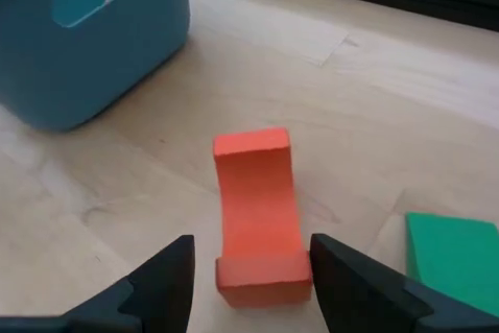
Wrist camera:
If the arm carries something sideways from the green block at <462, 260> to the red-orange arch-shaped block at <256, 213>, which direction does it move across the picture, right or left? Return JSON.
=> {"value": "left"}
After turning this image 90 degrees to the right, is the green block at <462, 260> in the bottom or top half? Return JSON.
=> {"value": "bottom"}
